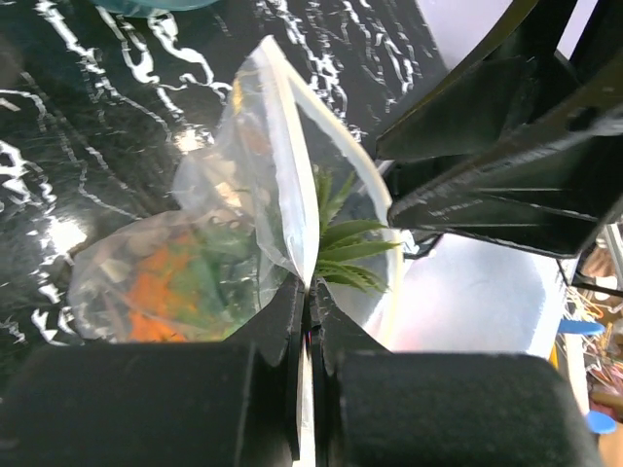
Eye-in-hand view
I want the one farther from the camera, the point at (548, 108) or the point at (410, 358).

The point at (548, 108).

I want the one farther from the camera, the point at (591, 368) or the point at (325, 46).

The point at (591, 368).

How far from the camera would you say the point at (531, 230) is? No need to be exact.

About 17 cm.

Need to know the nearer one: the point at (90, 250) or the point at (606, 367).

The point at (90, 250).

